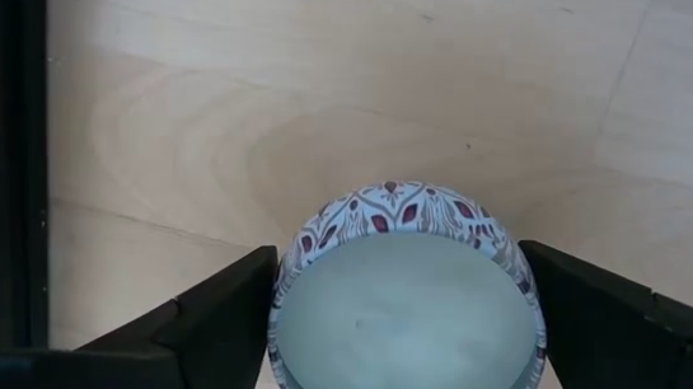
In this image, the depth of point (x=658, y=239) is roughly 108 millimeters.
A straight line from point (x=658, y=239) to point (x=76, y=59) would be 167 millimeters long.
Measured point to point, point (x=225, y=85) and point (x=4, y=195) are 71 millimeters apart.
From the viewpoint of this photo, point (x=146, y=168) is 124 millimeters away.
